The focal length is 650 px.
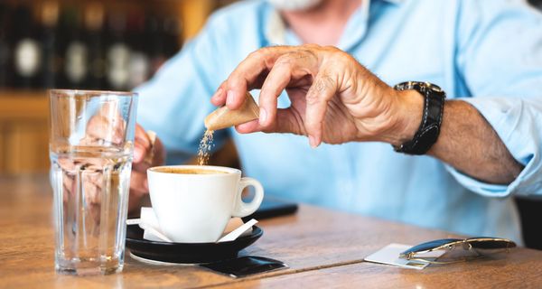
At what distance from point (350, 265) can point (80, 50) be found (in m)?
2.12

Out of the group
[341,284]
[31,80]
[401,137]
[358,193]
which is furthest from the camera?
[31,80]

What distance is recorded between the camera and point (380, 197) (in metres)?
1.41

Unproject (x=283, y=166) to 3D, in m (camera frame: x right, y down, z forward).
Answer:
(0.03, 0.05, 1.50)

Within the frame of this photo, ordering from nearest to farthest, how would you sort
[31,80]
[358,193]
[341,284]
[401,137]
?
[341,284], [401,137], [358,193], [31,80]

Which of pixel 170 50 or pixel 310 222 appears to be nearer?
pixel 310 222

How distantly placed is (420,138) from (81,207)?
1.71 feet

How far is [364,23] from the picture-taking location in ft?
4.67

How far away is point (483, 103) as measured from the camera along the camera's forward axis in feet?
3.35

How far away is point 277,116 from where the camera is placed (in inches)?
38.1

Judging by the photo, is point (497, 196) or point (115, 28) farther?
point (115, 28)

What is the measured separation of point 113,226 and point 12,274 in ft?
0.37

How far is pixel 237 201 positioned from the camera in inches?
30.9

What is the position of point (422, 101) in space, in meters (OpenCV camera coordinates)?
(0.22, -0.06, 0.97)

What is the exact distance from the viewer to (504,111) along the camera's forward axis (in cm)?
101

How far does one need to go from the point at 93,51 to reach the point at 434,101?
1967 millimetres

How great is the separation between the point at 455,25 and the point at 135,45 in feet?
5.59

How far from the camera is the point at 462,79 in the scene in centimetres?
138

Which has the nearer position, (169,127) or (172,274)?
(172,274)

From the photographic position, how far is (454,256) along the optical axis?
31.7 inches

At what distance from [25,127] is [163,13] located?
78 cm

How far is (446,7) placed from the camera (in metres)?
1.38

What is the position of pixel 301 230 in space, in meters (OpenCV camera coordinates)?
(0.04, 0.13, 0.97)
